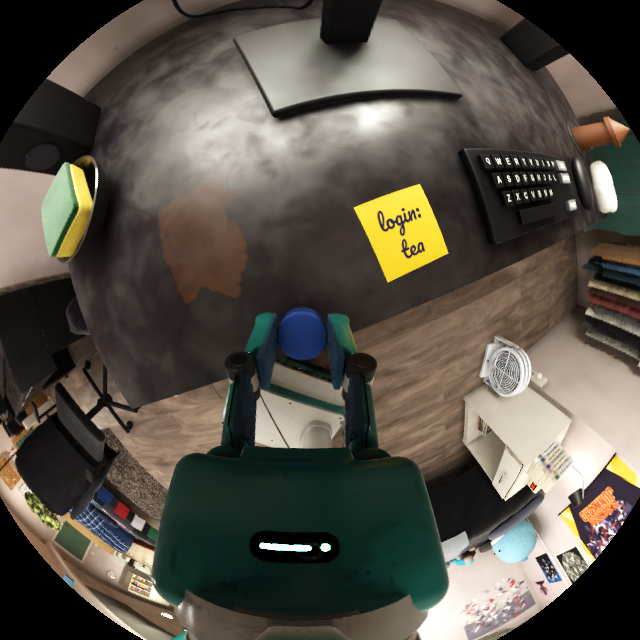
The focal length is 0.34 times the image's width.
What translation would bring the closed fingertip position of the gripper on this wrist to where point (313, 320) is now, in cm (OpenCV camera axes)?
(0.7, -1.3, 0.3)

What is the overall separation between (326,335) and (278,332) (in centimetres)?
3.1

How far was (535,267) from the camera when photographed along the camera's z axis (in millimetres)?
981

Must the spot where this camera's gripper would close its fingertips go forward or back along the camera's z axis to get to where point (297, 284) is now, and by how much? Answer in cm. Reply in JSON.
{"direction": "forward", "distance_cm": 4.4}

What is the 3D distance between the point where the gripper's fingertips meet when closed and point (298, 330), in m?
0.009

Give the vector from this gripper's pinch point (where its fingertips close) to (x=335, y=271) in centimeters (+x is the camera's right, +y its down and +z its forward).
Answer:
(2.4, -5.3, 4.3)

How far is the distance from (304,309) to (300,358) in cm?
3.3

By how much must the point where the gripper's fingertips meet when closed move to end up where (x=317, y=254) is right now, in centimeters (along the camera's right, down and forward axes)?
(0.9, -6.7, 3.8)

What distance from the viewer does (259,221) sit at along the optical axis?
6.43 inches

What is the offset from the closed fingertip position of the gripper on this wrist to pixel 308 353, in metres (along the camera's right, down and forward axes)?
(0.004, 0.009, 0.009)

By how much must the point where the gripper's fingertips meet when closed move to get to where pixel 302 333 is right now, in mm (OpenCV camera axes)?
(0, -5, 5)

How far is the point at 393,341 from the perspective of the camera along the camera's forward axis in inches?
41.40

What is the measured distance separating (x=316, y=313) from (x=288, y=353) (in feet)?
0.106

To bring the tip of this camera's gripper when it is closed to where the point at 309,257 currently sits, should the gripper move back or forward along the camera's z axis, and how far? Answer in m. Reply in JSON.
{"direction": "forward", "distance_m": 0.039}

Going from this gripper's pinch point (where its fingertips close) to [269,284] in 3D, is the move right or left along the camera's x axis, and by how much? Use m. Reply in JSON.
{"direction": "left", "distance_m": 0.031}

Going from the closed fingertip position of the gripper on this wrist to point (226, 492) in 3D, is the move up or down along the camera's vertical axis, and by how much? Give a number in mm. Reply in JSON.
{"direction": "down", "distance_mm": 28}

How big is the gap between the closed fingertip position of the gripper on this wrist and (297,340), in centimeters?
0.7

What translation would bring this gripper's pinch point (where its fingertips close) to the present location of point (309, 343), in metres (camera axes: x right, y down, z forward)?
(0.004, 0.002, 0.007)

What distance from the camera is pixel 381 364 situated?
1.083m

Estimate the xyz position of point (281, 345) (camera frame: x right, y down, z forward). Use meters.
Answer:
(-0.025, 0.017, 0.142)
